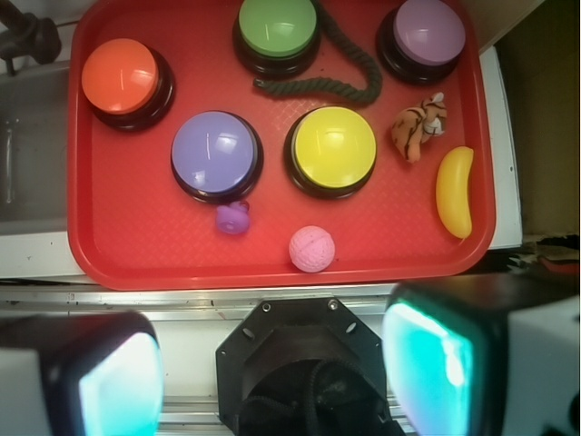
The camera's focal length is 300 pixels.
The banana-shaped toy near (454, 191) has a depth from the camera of 28 cm.
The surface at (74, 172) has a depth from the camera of 28 cm.
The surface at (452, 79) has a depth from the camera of 30 cm.
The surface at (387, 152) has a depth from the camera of 30 cm.
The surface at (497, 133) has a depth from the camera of 30 cm.
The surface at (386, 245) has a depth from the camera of 29 cm.
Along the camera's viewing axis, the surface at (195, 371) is 29 cm out.
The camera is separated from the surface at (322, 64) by 30 cm.
